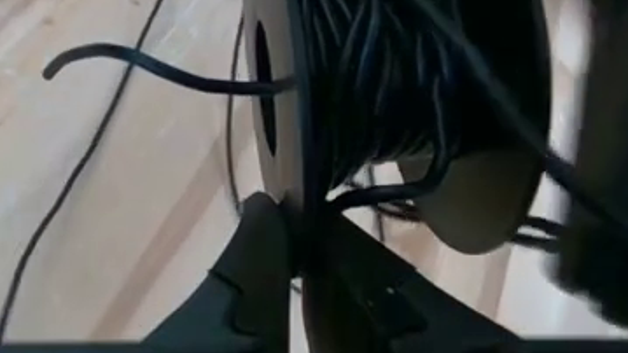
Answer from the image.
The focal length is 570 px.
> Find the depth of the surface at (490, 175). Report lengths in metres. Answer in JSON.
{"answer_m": 0.116}
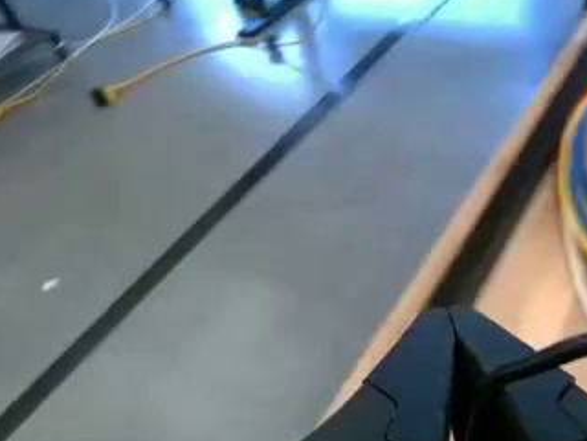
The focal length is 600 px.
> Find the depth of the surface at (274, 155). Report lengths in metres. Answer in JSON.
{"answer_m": 2.016}
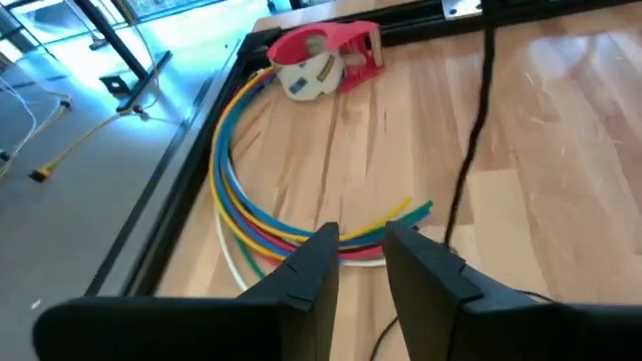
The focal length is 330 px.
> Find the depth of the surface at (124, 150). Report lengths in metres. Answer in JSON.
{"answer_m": 2.029}
